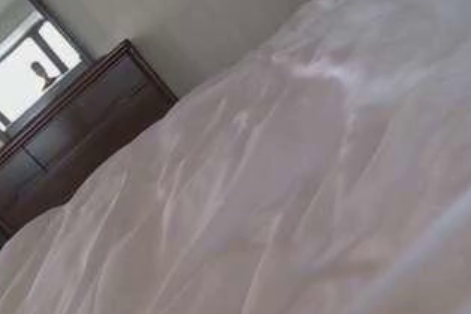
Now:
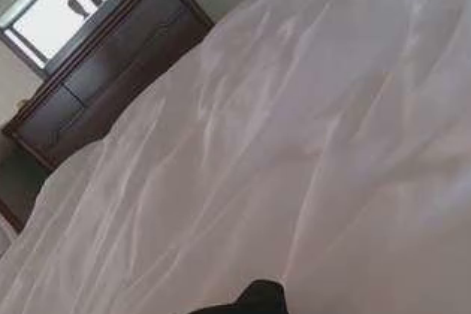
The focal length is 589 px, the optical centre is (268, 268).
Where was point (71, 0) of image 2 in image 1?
[34, 64]
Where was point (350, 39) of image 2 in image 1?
[295, 140]
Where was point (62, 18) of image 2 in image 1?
[24, 80]
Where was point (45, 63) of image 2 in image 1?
[7, 126]
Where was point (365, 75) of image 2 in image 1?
[306, 176]
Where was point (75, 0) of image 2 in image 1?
[39, 64]
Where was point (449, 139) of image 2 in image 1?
[368, 245]
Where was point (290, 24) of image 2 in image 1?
[244, 116]
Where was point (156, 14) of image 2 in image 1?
[119, 84]
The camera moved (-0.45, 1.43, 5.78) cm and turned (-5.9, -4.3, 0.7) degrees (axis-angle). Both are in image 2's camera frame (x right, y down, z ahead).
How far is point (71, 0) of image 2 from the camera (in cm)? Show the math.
Same point in image 1: (34, 64)
Lens distortion: small
With the camera's turn undone = (34, 64) rotated by (5.9, 4.3, -0.7) degrees = (72, 3)
Disparity in y = 3 - 0 = 3 px, too small to triangulate
Depth ≈ 316.6 cm
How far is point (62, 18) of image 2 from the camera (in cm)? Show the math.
Same point in image 1: (24, 80)
Lens distortion: small
With the camera's turn undone = (24, 80) rotated by (5.9, 4.3, -0.7) degrees = (63, 20)
Disparity in y = 20 - 18 = 2 px, too small to triangulate
Depth ≈ 319.7 cm
